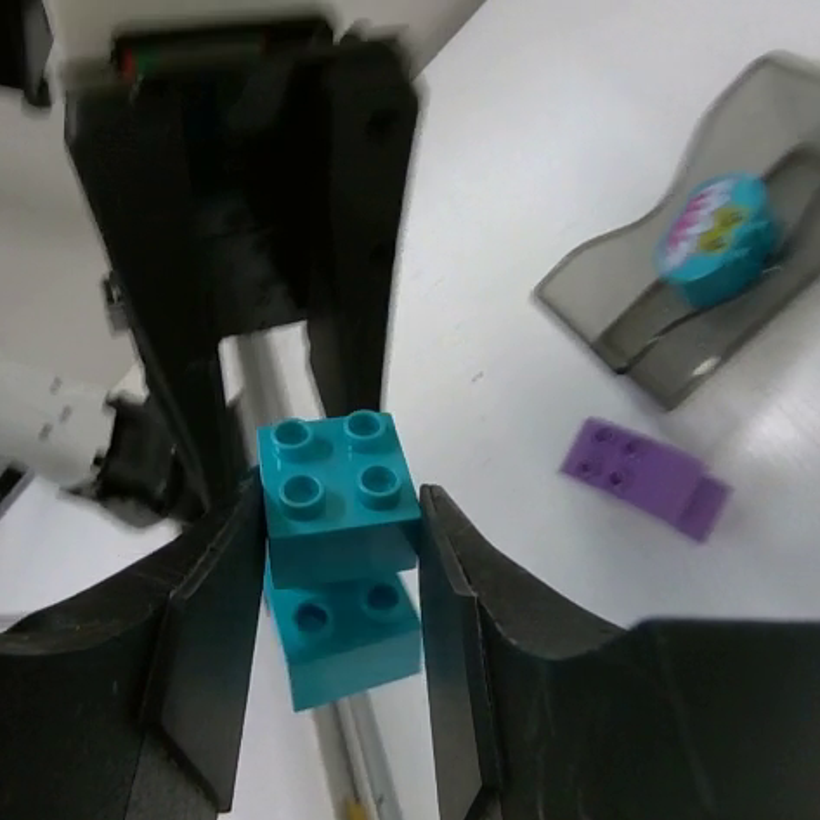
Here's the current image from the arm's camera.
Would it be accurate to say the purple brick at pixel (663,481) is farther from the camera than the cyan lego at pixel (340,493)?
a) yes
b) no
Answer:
a)
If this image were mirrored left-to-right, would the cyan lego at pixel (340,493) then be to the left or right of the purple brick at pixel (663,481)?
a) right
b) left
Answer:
a)
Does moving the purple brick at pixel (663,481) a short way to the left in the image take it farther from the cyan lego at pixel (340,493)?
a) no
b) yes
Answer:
a)
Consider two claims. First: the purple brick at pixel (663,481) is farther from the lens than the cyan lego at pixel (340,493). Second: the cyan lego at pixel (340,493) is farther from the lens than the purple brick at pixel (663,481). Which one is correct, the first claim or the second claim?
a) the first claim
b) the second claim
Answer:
a)
